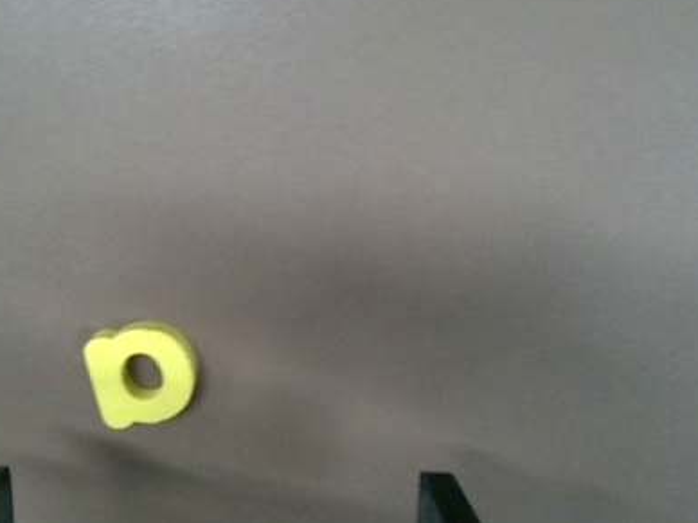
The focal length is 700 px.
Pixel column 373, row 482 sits 18.3cm from the camera.
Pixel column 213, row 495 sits 18.1cm from the camera.
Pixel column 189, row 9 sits 15.6cm from the camera.
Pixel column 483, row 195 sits 16.9cm from the camera.
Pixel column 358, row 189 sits 16.7cm from the camera.
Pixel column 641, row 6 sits 16.2cm from the camera.
